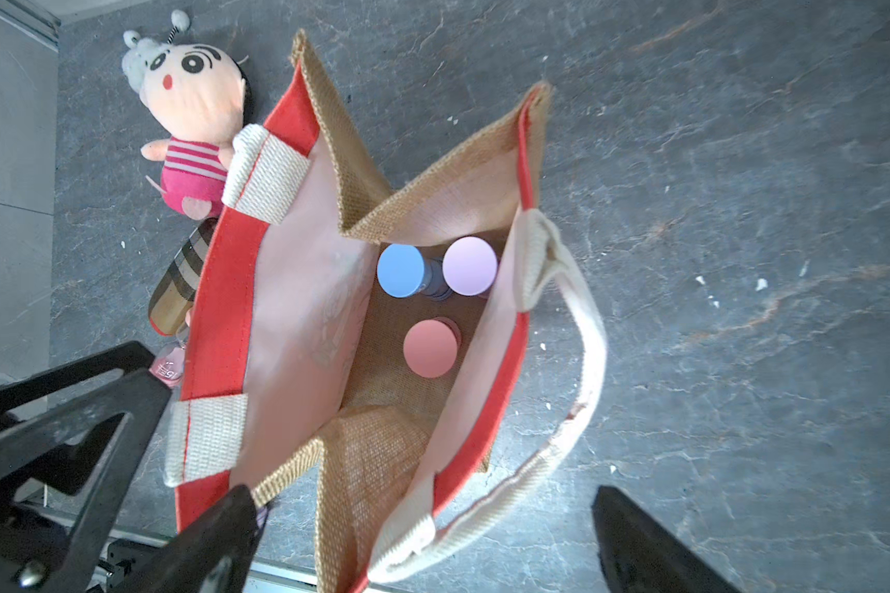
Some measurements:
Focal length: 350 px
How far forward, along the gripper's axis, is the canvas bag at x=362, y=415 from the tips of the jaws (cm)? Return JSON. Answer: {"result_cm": 10.5}
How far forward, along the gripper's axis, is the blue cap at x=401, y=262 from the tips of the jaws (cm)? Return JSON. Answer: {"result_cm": 20.3}
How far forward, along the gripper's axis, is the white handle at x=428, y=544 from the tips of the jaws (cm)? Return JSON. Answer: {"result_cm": 2.8}
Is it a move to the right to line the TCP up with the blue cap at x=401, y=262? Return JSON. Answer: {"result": false}
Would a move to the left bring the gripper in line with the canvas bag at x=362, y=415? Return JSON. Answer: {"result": true}
